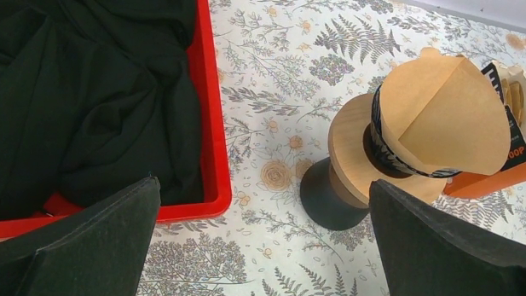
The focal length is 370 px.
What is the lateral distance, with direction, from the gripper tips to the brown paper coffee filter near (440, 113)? right: 14.8 centimetres
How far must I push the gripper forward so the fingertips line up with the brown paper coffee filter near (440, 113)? 13.7 centimetres
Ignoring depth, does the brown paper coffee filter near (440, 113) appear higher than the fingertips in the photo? yes
